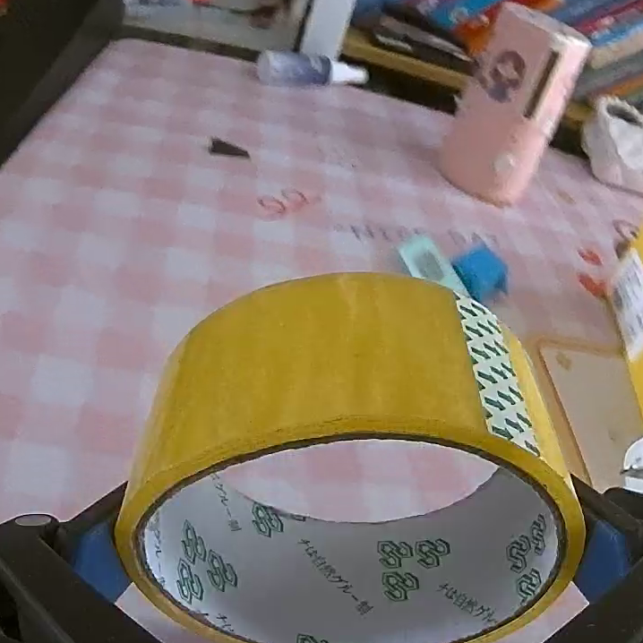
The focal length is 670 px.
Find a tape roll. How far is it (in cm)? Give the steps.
Pixel: (300, 364)
Opposite edges: (133, 469), (566, 469)
Size in the image = 566 - 133 = 433 px
Actual size ≈ 6.9 cm
Distance from the camera = focal length * actual size / size in the image = 670 * 6.9 / 433 = 10.7 cm
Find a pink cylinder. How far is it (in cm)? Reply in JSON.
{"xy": [519, 90], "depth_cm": 51.0}
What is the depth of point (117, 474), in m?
0.267
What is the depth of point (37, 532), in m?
0.089
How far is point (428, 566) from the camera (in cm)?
13.5
